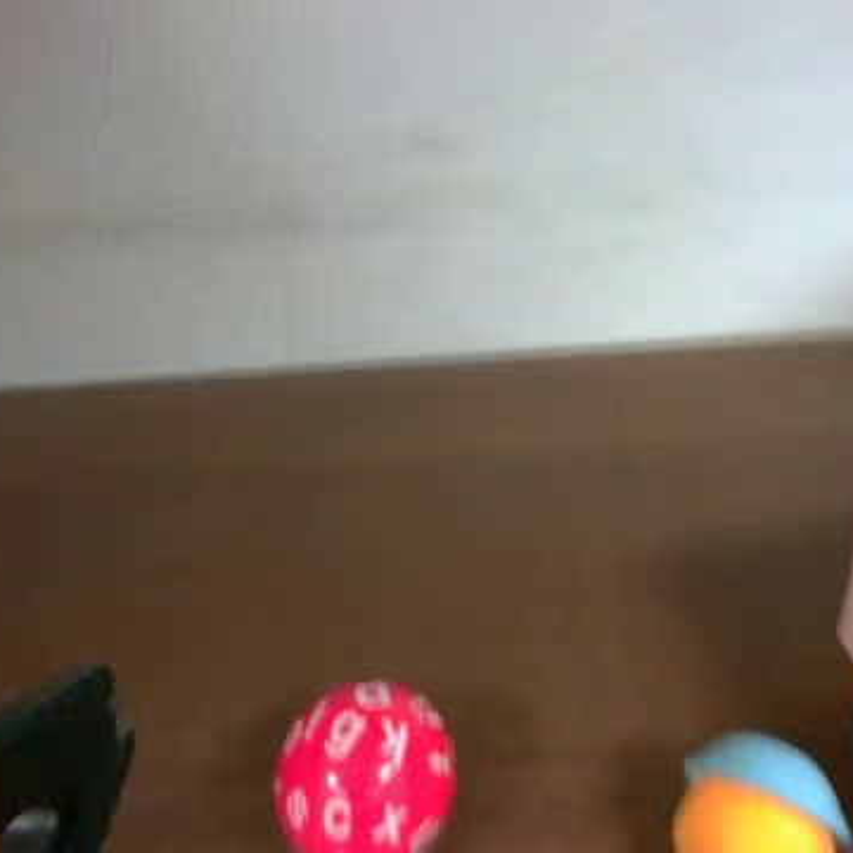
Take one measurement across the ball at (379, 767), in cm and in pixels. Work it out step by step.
Real span ~ 6.0 cm
Endpoints: (276, 767), (456, 767)
Span in pixels = 456 - 276 = 180 px
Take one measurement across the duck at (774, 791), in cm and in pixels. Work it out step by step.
Real span ~ 4.8 cm
Endpoints: (683, 791), (835, 791)
Span in pixels = 835 - 683 = 152 px
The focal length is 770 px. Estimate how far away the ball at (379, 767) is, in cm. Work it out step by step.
Distance = focal length * real span / span in pixels = 770 * 6.0 / 180 = 25.7 cm
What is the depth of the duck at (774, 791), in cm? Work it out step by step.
Distance = focal length * real span / span in pixels = 770 * 4.8 / 152 = 24.3 cm
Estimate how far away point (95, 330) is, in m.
0.63
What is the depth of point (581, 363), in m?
0.61
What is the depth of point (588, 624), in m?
0.37
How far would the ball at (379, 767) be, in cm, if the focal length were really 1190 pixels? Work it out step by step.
Distance = focal length * real span / span in pixels = 1190 * 6.0 / 180 = 39.7 cm
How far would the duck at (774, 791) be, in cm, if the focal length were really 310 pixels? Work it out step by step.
Distance = focal length * real span / span in pixels = 310 * 4.8 / 152 = 9.8 cm
